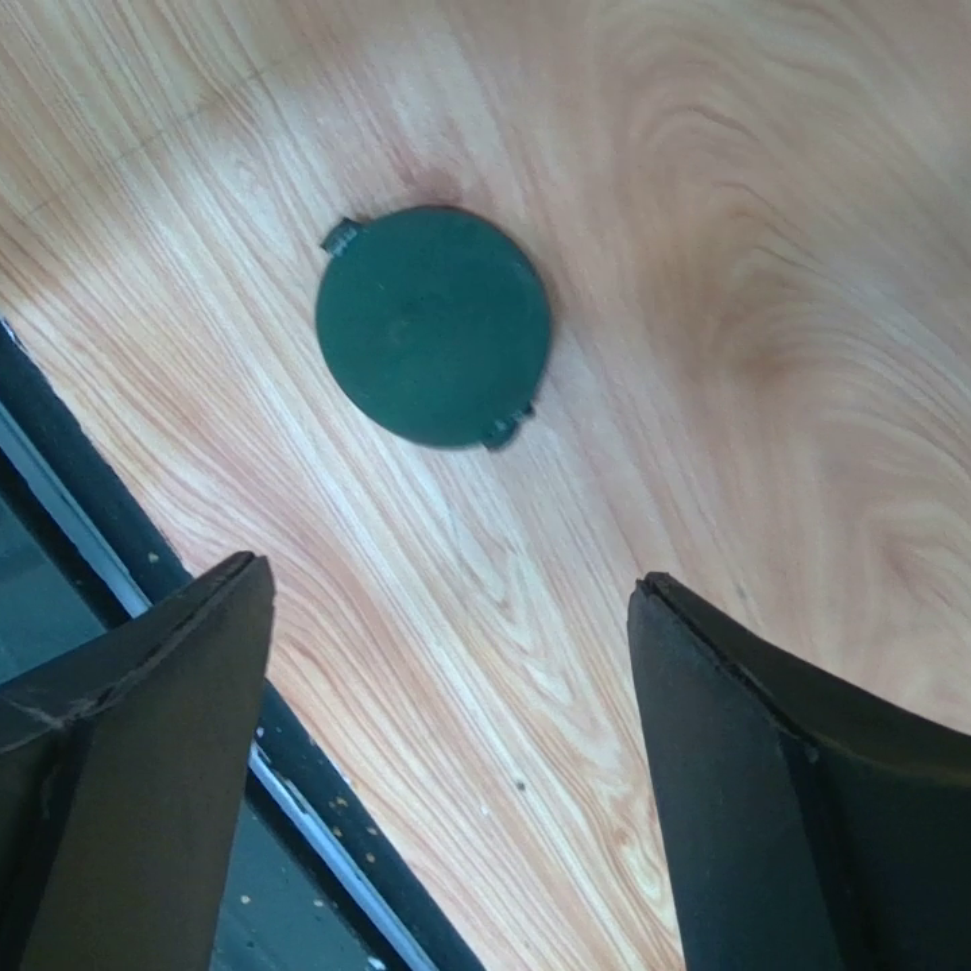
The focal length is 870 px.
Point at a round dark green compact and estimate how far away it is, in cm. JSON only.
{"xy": [436, 314], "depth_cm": 18.7}
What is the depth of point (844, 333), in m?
0.174
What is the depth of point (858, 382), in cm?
17.7
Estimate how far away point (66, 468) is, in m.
0.245
